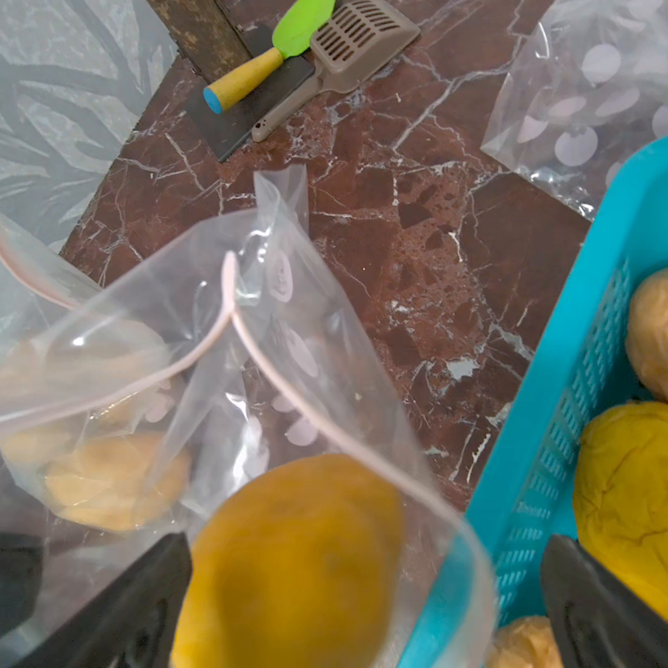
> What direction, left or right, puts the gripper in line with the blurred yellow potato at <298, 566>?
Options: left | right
left
